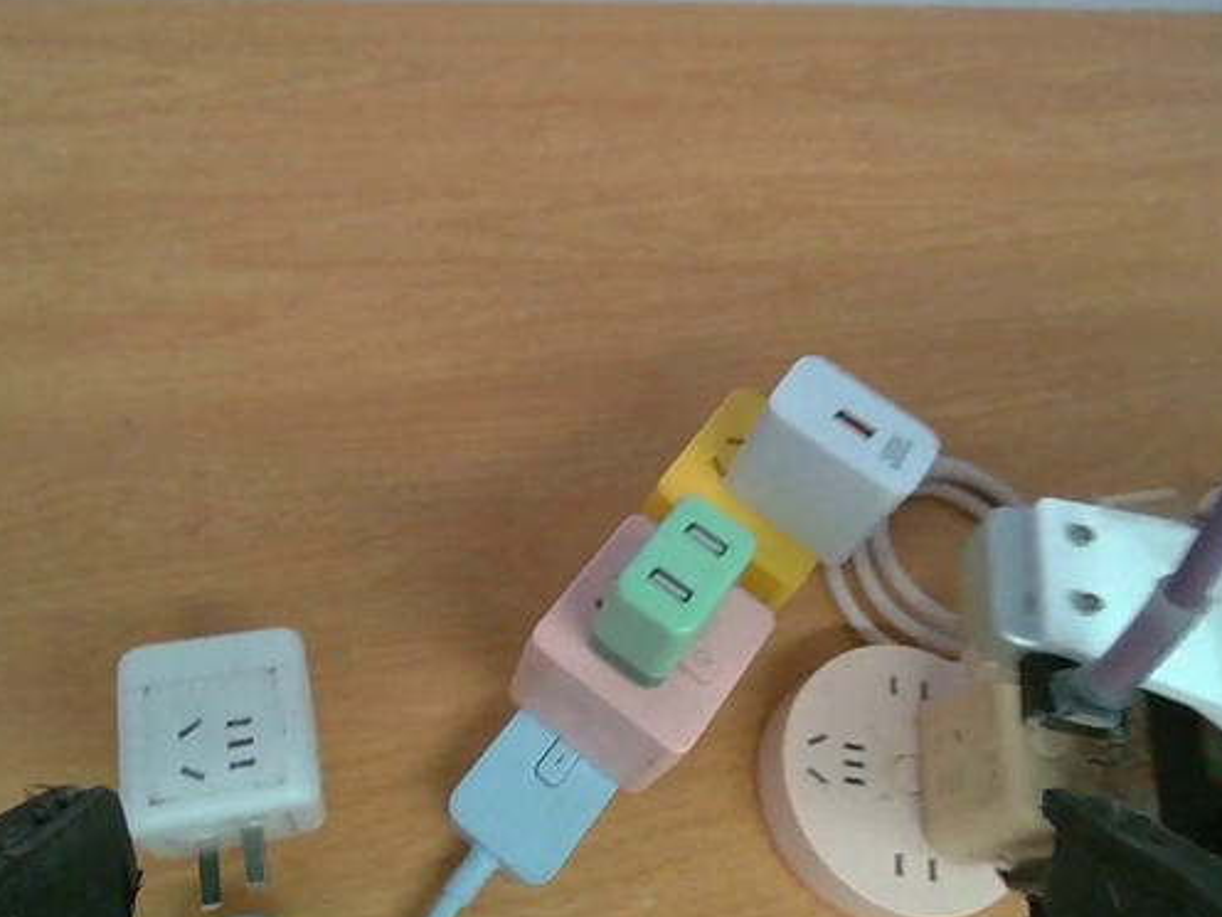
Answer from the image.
Q: Pulling the white charger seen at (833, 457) toward the side edge of the photo it's closest to: right or left?
A: right
Q: In a horizontally flipped copy of this photo, which side of the white charger would the pink block seen at (631, 728) be on: left or right?
A: right
Q: In a y-up frame laid over the photo, is the y component of the offset vector from the white charger toward the pink block seen at (631, 728) negative or positive?
A: negative
Q: Picture a shutter sliding up over the image from the bottom. Which gets covered first: the white charger or the green plug?
A: the green plug
